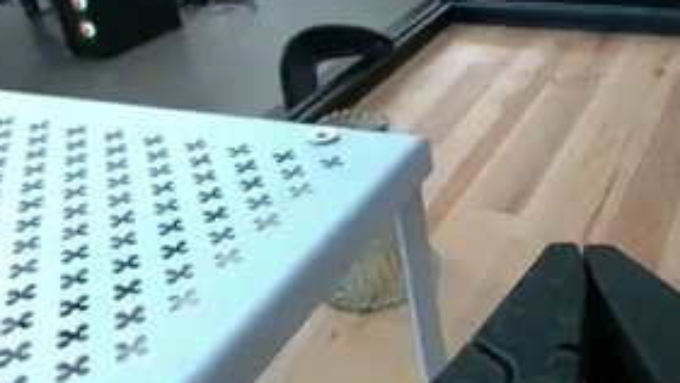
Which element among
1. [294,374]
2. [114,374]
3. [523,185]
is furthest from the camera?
[523,185]

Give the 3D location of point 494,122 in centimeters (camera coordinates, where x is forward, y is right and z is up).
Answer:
(60.6, 12.2, 5.4)

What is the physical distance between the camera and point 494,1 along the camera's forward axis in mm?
820

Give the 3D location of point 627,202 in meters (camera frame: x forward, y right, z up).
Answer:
(0.475, 0.182, -0.007)

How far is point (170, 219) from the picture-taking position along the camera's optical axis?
8.90 inches

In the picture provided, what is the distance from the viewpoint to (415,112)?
0.643m

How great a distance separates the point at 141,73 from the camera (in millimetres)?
3470

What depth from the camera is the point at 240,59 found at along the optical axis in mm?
3470

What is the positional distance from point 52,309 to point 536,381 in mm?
157

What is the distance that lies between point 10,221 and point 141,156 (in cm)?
4.1

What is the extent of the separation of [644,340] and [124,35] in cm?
399.9

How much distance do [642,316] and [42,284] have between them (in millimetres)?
168

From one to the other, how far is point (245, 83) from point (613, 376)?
3.210m

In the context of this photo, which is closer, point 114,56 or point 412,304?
point 412,304

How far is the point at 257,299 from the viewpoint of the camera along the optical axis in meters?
0.185

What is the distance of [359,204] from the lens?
21.6cm

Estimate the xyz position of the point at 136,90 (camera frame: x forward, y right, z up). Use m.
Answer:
(3.309, -0.774, 0.400)

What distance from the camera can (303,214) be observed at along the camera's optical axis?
0.701 ft

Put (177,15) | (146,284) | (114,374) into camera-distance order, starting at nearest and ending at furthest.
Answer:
(114,374)
(146,284)
(177,15)

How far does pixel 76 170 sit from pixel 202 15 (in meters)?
3.968

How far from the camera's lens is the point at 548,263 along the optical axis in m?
0.095

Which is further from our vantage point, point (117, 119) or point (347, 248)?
point (117, 119)
